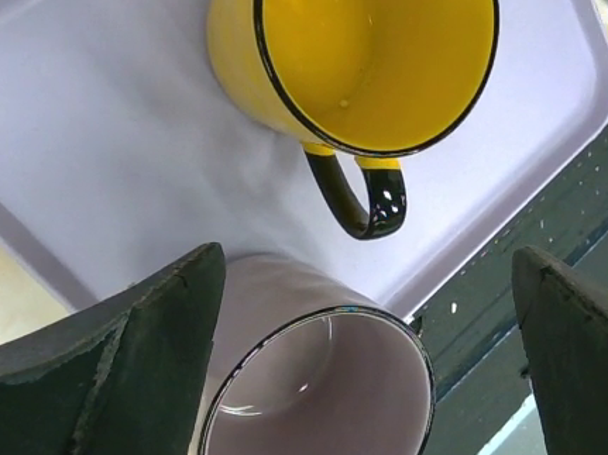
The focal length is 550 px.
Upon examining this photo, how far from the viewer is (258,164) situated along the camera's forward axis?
25.3 centimetres

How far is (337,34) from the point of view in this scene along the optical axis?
0.809 ft

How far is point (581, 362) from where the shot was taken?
97mm

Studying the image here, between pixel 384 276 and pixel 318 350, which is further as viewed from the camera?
pixel 384 276

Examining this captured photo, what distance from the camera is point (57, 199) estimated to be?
22.6 centimetres

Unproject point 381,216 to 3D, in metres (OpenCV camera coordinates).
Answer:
(0.028, -0.004, 0.196)

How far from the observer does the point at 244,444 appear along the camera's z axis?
244mm

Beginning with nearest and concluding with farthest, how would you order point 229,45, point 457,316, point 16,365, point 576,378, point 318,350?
1. point 16,365
2. point 576,378
3. point 229,45
4. point 318,350
5. point 457,316

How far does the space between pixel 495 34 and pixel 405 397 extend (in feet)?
0.464

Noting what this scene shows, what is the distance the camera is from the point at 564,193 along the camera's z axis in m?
0.329

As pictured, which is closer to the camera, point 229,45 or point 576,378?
point 576,378

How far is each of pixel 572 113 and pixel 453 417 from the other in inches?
7.78

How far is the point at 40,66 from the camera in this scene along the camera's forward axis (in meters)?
0.213

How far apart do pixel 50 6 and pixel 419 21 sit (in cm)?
14.1

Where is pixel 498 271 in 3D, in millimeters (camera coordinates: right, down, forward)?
(117, 26, 323)

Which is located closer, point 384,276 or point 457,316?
point 384,276

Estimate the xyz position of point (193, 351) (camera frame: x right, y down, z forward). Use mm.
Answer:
(-24, 28, 130)

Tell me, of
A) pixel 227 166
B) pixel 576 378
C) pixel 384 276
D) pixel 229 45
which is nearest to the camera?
pixel 576 378

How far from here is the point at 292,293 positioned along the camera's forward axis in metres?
0.198

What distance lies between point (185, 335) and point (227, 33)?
113 millimetres

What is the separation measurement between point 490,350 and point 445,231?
8.5 cm

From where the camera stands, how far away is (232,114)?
0.243m

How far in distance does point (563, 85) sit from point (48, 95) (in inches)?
10.65
